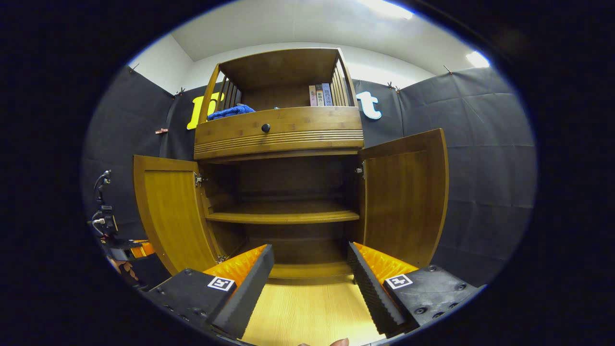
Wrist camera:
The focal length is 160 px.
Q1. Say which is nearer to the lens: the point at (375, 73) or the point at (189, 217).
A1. That's the point at (189, 217).

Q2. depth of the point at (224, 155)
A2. I'd estimate 17 in.

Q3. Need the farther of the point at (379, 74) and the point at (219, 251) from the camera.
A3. the point at (379, 74)

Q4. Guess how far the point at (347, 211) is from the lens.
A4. Looks like 21 in.

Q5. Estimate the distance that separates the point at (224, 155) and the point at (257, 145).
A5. Looks like 5 in.

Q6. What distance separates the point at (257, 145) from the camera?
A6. The camera is 17 in from the point at (257, 145).

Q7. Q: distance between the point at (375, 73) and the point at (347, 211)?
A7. About 58 in, straight-line.

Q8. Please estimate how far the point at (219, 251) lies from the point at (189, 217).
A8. Somewhere around 10 in.

